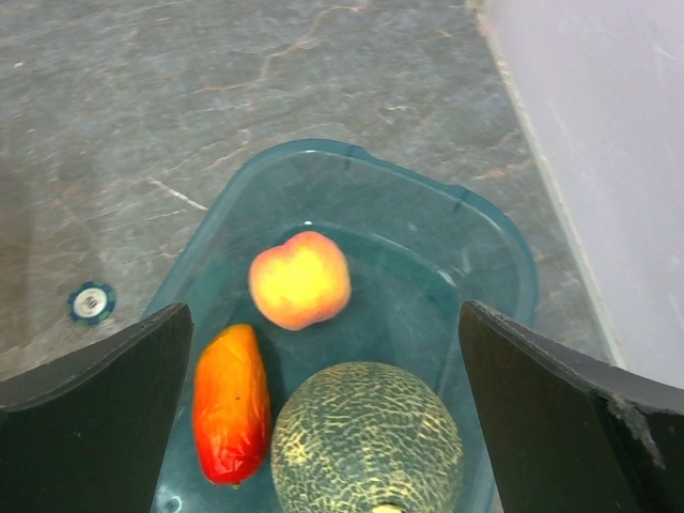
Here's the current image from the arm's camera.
[INFO] Euclidean pixel (130, 331)–the teal tray at (412, 277): 0.339 m
[INFO] the teal tray at (412, 277) vs pixel (39, 468) nearer: pixel (39, 468)
[INFO] pixel (347, 151) distance to camera: 0.380 m
[INFO] pixel (109, 439) → pixel (347, 151) length: 0.318 m
[INFO] pixel (468, 440) camera range: 0.313 m
[INFO] depth margin pixel (153, 410) over pixel (109, 439): 0.023 m
[INFO] nearest pick (pixel (406, 305), pixel (130, 331)): pixel (130, 331)
